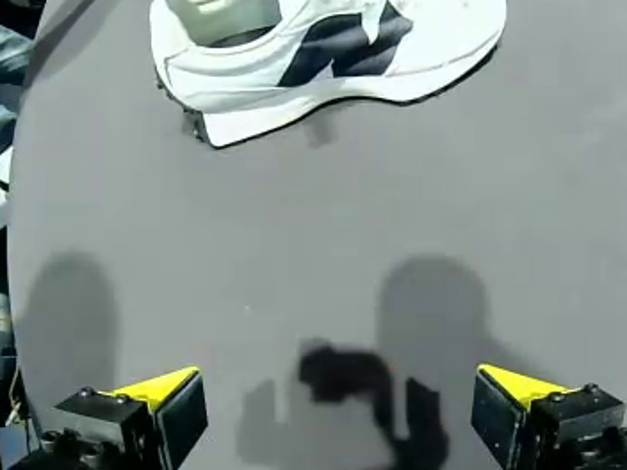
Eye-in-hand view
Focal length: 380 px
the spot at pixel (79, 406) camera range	7 cm.
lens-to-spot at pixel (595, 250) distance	22 cm.
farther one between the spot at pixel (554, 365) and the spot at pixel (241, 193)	The spot at pixel (241, 193).
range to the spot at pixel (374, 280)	25 cm.
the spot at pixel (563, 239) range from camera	23 cm.
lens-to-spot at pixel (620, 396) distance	19 cm.
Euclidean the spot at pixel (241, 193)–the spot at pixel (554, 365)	26 cm.
